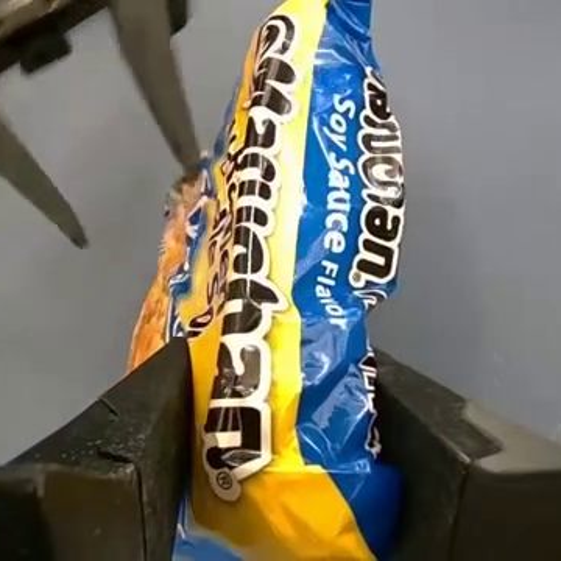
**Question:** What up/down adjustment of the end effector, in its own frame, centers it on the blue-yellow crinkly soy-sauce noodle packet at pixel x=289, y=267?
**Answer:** It's 1.1 inches up.

